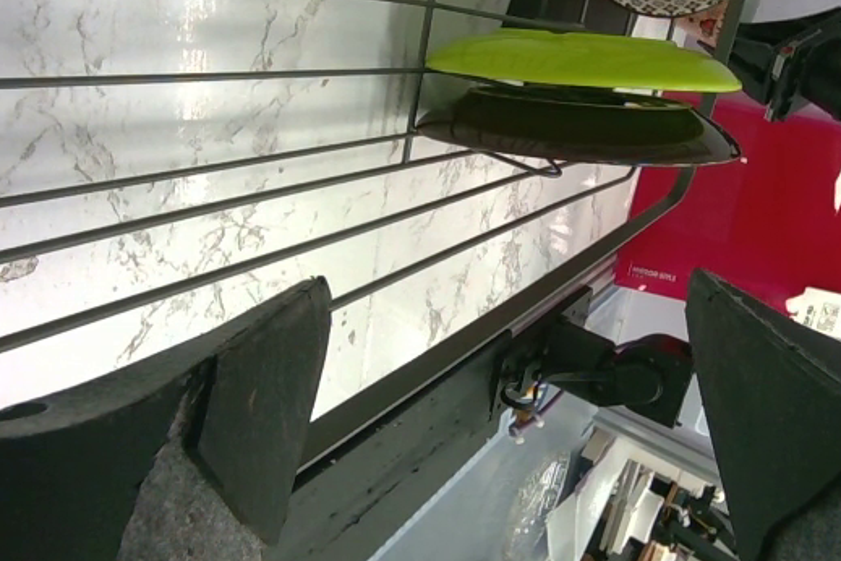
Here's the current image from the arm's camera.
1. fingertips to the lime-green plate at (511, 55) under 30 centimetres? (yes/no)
yes
